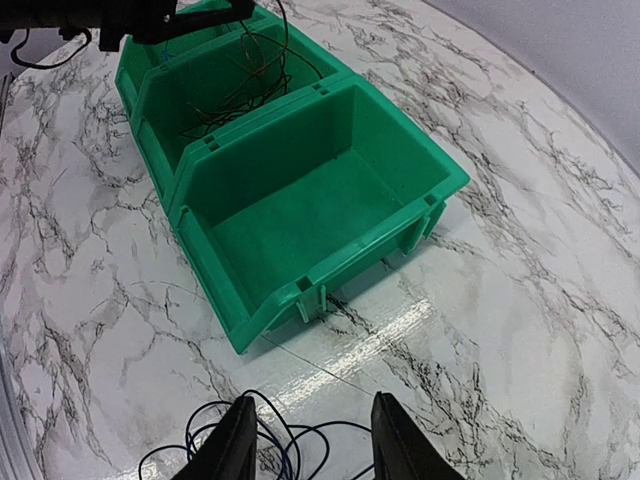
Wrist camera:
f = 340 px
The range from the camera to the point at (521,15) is 14 in.
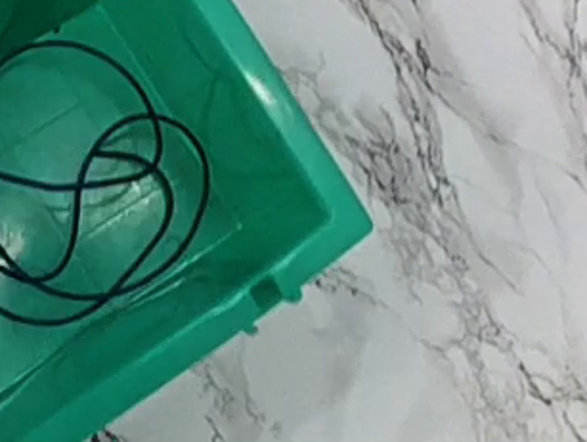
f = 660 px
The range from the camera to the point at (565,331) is 12 in.
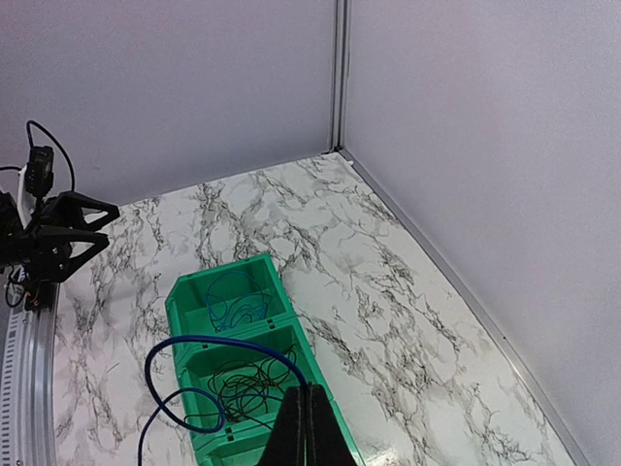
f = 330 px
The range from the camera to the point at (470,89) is 17 in.
